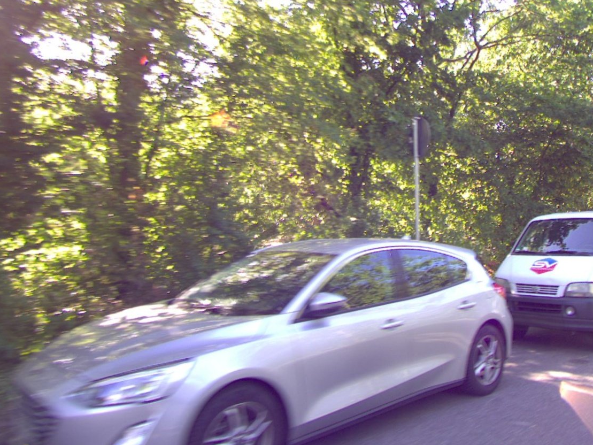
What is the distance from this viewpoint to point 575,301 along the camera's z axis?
6097mm

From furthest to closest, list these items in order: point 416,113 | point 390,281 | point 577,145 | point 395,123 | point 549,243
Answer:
point 577,145 → point 416,113 → point 395,123 → point 549,243 → point 390,281

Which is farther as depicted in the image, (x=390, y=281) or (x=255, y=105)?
(x=255, y=105)

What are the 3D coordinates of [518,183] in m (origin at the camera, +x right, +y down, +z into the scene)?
(5.34, -0.91, 12.29)

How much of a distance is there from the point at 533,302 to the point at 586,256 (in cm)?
86

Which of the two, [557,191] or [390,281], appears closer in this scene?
[390,281]

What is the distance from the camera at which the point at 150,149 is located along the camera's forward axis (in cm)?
964

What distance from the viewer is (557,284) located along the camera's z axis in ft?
20.7

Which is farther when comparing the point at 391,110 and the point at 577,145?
the point at 577,145

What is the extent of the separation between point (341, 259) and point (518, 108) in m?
7.72

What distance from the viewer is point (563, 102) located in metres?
9.75

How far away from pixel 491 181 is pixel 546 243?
9.14 feet

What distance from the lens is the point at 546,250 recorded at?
26.0ft

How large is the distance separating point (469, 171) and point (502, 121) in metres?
1.97

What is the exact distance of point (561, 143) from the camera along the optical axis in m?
11.1

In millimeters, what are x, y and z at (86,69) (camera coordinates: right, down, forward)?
(-2057, -1460, 5495)

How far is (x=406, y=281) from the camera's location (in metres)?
4.41

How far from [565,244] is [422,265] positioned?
182 inches

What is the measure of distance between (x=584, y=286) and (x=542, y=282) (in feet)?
1.77

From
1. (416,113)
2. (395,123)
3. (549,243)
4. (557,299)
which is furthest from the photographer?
(416,113)

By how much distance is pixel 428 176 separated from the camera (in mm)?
11330

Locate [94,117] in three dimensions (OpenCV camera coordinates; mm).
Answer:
(-2050, -1036, 5693)

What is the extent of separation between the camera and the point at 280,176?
35.7ft
